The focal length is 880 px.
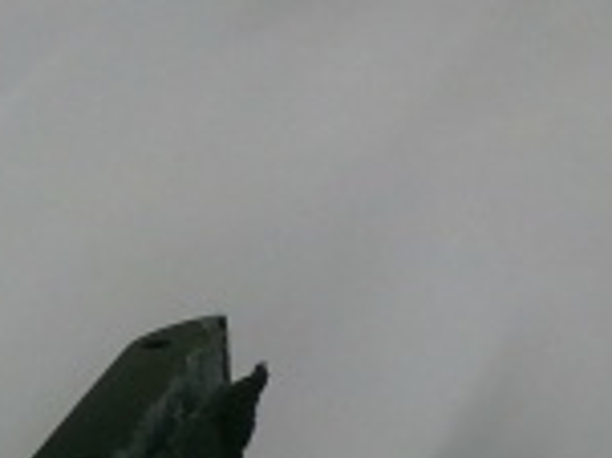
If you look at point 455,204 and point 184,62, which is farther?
point 184,62

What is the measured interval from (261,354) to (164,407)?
0.107 metres

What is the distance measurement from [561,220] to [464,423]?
0.201 ft

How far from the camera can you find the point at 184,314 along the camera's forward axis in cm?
19.6

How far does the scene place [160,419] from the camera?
8.1cm

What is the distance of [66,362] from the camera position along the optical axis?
0.189 meters

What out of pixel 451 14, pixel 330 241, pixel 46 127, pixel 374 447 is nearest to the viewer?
pixel 374 447

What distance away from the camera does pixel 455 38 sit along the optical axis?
0.250m

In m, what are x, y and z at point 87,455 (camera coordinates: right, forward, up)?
(-0.018, 0.073, -0.019)

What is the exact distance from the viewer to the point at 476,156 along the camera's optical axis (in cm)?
22.4

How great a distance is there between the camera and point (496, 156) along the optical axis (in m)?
0.224

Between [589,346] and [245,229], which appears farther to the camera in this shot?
[245,229]

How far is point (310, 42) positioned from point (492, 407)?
118 mm

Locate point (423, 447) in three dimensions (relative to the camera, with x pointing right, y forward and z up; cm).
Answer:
(2.4, 17.5, -4.5)

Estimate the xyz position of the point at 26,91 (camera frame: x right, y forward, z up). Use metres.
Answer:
(-0.070, 0.239, 0.034)

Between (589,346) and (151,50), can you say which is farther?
(151,50)

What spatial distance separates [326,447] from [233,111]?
97 mm

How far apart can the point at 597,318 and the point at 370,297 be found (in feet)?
0.171

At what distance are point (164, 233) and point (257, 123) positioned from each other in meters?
0.041

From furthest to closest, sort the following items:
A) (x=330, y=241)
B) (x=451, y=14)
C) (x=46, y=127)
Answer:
1. (x=451, y=14)
2. (x=46, y=127)
3. (x=330, y=241)

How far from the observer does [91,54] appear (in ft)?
0.808

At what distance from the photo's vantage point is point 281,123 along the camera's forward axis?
0.231 meters

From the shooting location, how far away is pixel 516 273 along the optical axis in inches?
7.93
